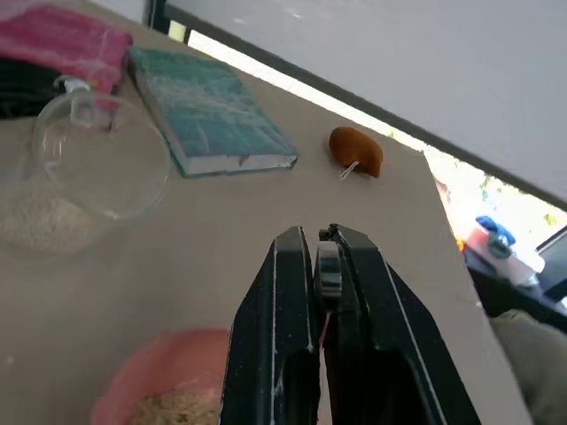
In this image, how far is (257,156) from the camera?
17.30 inches

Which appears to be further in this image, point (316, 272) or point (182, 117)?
point (182, 117)

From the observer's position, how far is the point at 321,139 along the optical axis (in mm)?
593

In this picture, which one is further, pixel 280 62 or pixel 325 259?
pixel 280 62

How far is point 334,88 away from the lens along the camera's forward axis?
31.80 inches

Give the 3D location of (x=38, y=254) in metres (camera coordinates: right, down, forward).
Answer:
(-0.190, 0.034, 0.273)

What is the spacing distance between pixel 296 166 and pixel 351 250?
17.17 inches

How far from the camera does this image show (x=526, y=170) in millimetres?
840

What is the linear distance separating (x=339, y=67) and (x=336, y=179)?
38.4 cm

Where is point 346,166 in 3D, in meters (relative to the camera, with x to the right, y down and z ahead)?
(0.109, -0.070, 0.548)

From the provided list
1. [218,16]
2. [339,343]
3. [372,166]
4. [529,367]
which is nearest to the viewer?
[339,343]

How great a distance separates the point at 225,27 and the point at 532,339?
809 millimetres

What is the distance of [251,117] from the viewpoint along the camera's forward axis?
50.7 cm

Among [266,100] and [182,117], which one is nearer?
[182,117]

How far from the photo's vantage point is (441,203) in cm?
61.4

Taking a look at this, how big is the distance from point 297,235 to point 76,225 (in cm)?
28.4

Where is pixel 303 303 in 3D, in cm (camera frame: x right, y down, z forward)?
(0.5, 1.7, 6.3)

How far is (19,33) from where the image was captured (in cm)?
41.6

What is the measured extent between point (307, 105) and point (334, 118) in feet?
0.187

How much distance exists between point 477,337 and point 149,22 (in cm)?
88.4

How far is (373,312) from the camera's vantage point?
62mm

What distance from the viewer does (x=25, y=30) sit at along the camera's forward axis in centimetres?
42.5

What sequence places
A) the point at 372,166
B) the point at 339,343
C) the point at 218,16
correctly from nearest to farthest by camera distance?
the point at 339,343 < the point at 372,166 < the point at 218,16
